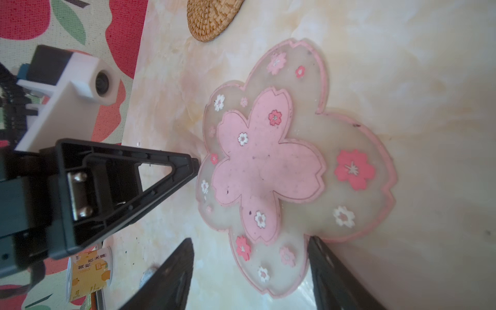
1. Could the fingertips reach the pink flower coaster at (297, 175) only by traveling more than 11 cm in a straight line? Format: JSON
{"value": false}
2. Is the woven rattan coaster at (210, 14) farther from or closer to the camera than the pink flower coaster at (297, 175)? State which. Format: JSON
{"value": "farther"}
3. which direction does the pink flower coaster at (297, 175) need to be dragged to reach the woven rattan coaster at (210, 14), right or left? Format: JSON
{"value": "left"}
4. Picture-wise, does getting the pink flower coaster at (297, 175) to the woven rattan coaster at (210, 14) require moving it down or up? Format: JSON
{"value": "up"}
